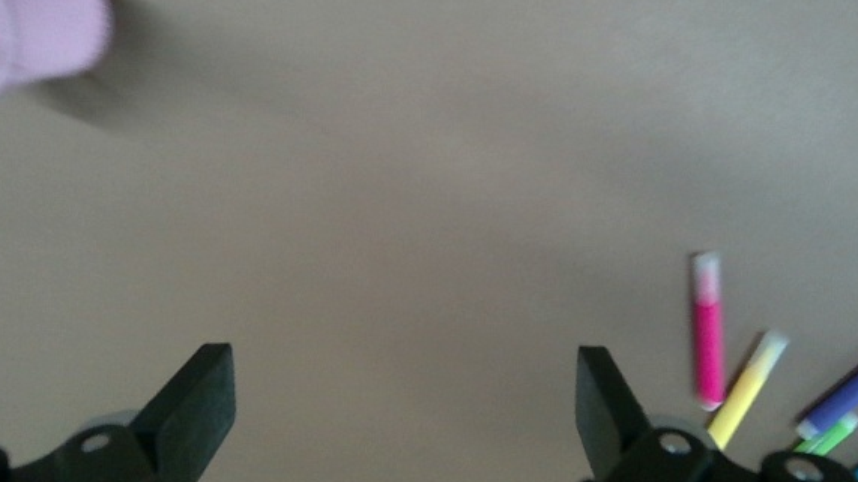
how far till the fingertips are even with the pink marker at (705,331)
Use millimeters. 264 mm.
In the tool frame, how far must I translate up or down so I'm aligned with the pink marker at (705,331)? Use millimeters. Down 88 mm.
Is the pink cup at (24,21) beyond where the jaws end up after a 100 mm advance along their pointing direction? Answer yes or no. Yes.
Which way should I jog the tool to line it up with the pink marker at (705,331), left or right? Right.
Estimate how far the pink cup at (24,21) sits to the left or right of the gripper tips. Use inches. Left 7.8 in.
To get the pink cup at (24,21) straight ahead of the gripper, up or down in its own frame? Up.
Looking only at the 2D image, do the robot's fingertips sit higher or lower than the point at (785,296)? Lower.
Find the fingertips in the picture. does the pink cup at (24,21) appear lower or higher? Higher.
